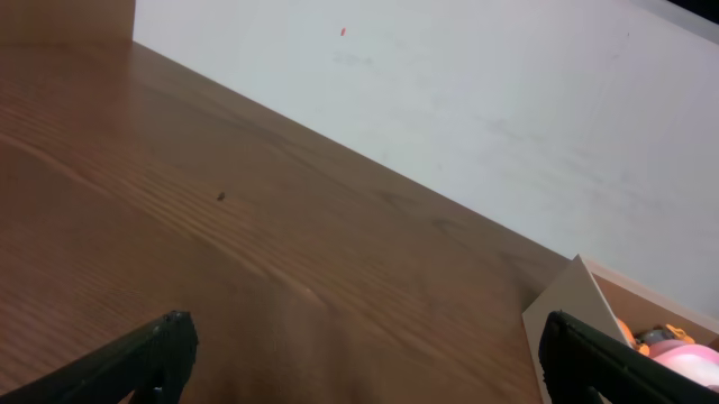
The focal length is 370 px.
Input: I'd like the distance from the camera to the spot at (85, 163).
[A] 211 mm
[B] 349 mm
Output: B
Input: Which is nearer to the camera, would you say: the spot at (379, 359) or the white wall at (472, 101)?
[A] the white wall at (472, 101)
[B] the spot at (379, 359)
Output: B
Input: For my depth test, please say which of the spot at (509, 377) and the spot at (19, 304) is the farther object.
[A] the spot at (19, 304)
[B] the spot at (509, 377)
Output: B
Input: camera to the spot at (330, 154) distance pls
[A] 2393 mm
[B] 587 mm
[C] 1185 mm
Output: B
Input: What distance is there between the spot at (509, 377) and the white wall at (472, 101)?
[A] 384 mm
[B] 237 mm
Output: A
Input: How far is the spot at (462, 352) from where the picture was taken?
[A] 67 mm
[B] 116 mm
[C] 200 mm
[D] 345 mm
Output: D
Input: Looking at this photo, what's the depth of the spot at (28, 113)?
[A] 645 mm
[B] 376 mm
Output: B
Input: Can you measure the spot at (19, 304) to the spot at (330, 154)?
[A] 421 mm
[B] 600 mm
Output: A
